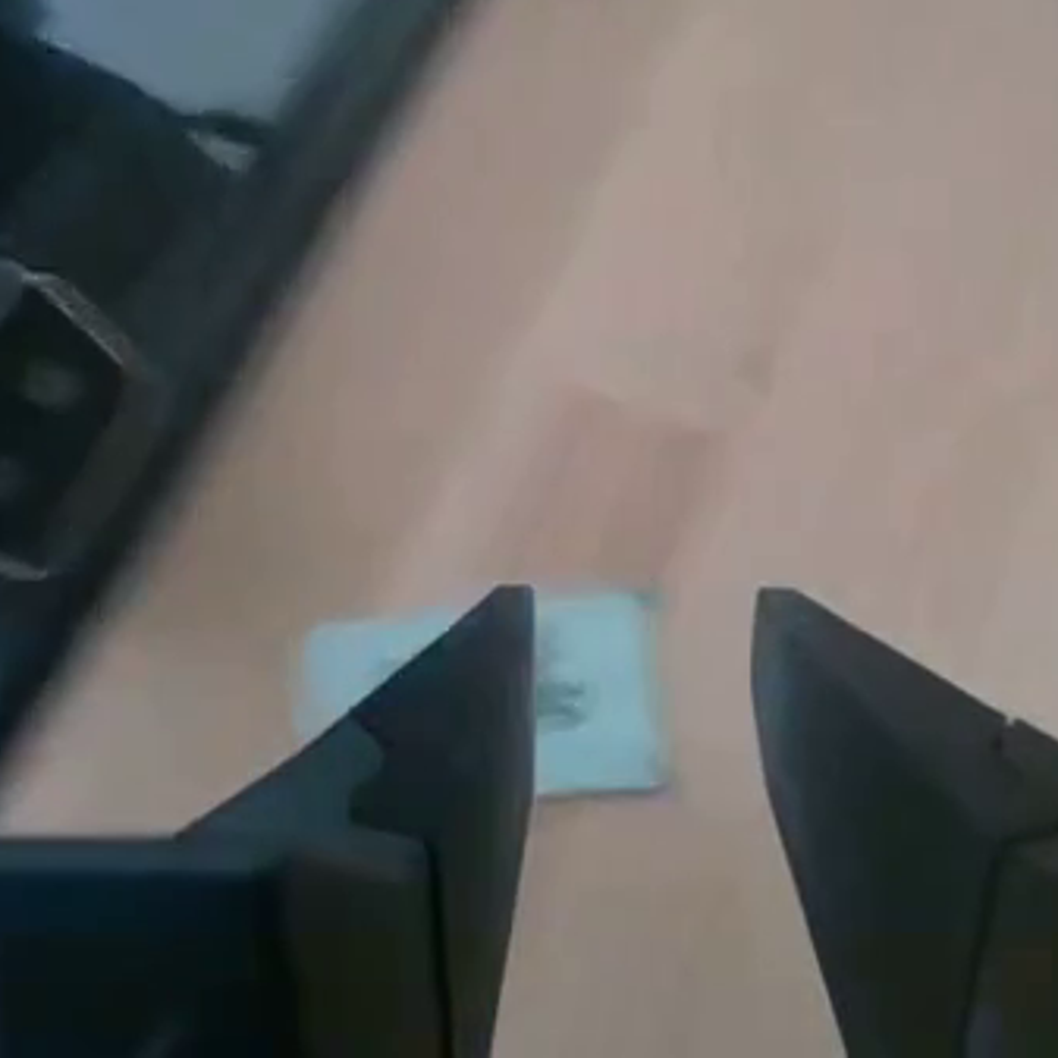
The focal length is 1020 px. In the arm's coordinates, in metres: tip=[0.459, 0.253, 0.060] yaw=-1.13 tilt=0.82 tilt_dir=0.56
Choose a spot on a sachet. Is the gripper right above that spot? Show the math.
Sachet: pixel (604, 695)
Where the gripper would land: (660, 771)
Gap right in the image ≈ -0.009 m
Gap up in the image ≈ 0.012 m
Image right, in the arm's axes = (cos(yaw), sin(yaw)) = (cos(-1.13), sin(-1.13)) = (0.427, -0.904)
Image up, in the arm's axes = (-sin(yaw), cos(yaw)) = (0.904, 0.427)
Move = gap right · image right + gap up · image up = -0.009 · (0.427, -0.904) + 0.012 · (0.904, 0.427) = (0.007, 0.013) m
Target = tip + move = (0.459, 0.253) + (0.007, 0.013) = (0.466, 0.266) m
Length of the move = √(0.007² + 0.013²) = 0.015 m
Lined up (within 0.02 m)? 0.015 < 0.02, so yes
